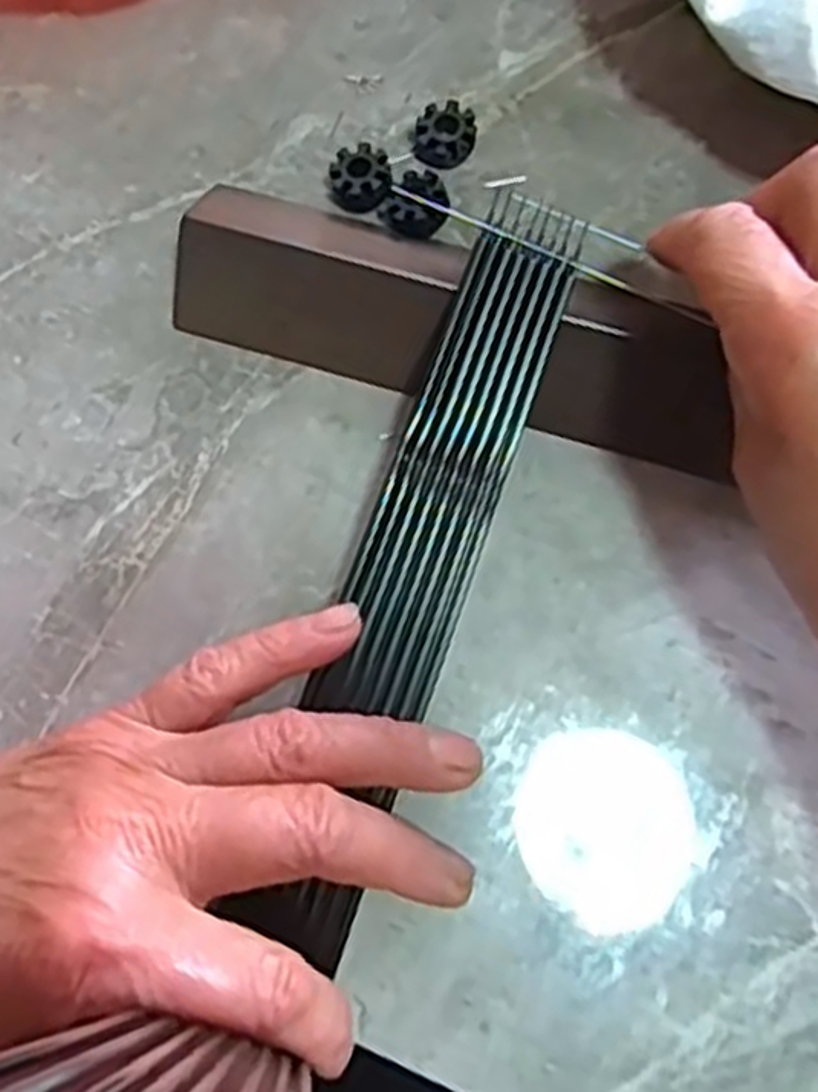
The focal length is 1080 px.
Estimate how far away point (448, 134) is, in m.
0.336
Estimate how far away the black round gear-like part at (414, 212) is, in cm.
33.4
